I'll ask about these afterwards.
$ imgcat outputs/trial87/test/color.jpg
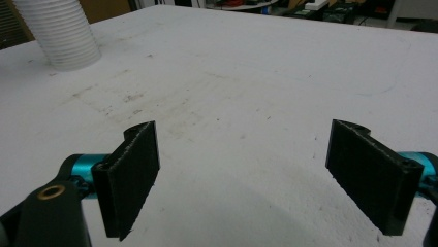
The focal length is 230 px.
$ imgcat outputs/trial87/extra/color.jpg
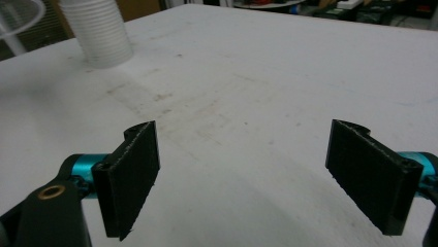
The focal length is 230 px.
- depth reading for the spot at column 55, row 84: 309 mm.
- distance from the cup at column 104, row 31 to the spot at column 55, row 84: 101 mm.
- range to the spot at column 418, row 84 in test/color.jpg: 214 mm.
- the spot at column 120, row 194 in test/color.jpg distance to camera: 70 mm.
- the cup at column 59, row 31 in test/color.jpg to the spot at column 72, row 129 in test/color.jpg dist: 166 mm.
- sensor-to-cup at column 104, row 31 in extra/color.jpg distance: 311 mm.
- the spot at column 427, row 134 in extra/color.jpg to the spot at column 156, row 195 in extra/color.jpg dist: 202 mm.
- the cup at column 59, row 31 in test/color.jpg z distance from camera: 291 mm.
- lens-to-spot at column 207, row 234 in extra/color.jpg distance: 129 mm.
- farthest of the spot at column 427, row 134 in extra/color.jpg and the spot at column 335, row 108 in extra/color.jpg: The spot at column 335, row 108 in extra/color.jpg.
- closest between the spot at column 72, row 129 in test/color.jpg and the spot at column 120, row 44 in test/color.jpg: The spot at column 72, row 129 in test/color.jpg.
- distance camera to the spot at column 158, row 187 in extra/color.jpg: 158 mm.
